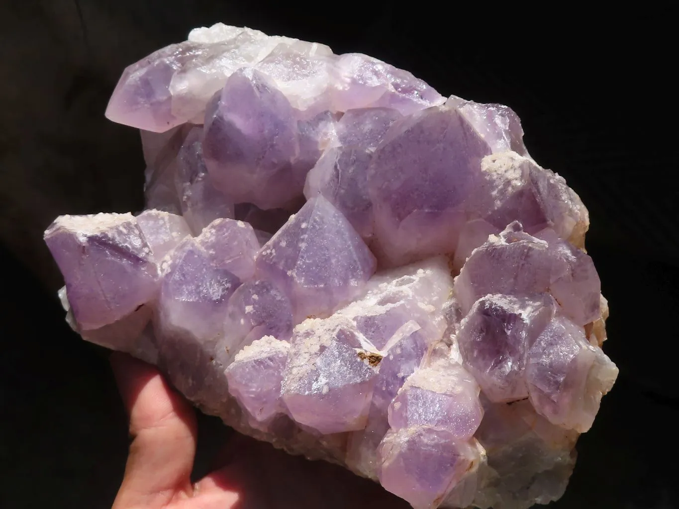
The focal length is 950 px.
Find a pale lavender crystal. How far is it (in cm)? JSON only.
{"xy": [184, 76], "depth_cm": 33.2}
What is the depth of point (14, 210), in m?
0.41
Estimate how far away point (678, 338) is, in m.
0.42
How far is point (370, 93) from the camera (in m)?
0.33
